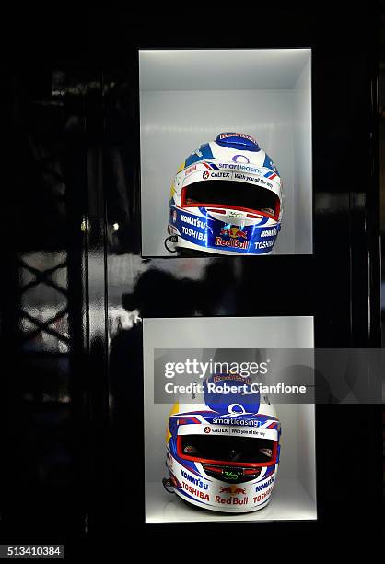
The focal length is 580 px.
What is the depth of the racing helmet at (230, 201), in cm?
142.0
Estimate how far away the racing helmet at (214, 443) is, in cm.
140.8
